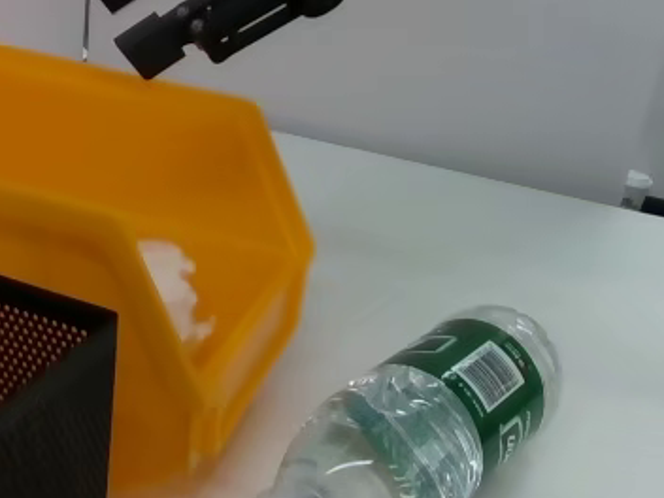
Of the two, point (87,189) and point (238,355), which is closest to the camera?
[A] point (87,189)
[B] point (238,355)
B
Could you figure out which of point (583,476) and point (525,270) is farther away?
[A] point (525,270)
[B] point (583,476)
A
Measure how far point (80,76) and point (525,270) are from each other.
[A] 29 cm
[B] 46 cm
A
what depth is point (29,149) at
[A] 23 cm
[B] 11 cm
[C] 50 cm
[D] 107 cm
C
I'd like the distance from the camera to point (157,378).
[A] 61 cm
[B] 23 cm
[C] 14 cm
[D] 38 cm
D
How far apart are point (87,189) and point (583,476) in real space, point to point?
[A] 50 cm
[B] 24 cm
B
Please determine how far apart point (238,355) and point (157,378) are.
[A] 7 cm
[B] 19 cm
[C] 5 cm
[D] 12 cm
C
